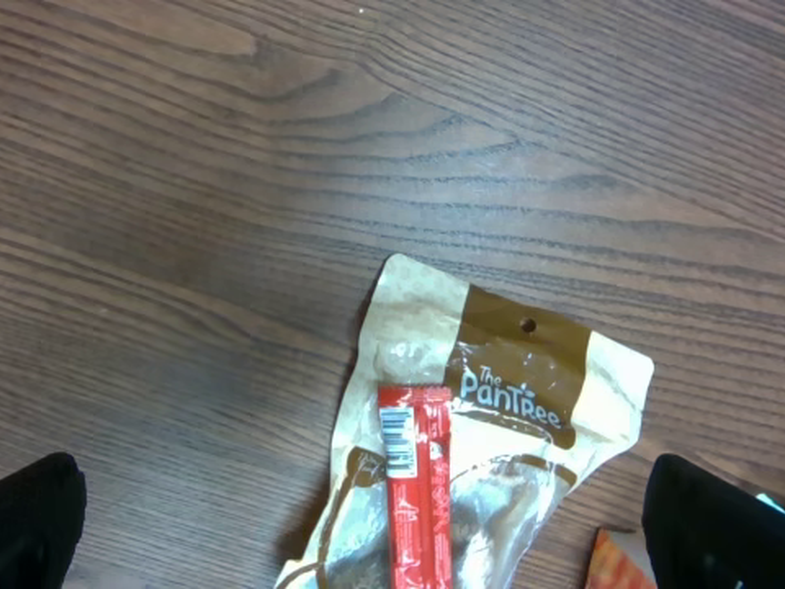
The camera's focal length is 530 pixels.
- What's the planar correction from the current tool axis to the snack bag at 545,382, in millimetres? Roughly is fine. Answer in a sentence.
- The in-plane displacement from the gripper axis to the snack bag at 545,382 amounts to 92 mm right and 78 mm down.
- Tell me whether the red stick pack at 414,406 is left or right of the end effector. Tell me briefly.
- The red stick pack at 414,406? right.
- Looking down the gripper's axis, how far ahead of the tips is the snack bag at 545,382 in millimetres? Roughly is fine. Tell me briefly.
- 142 mm ahead.
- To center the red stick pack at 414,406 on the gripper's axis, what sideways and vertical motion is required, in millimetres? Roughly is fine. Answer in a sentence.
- Move the gripper 27 mm right and 80 mm down.
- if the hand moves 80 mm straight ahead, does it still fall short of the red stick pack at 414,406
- yes
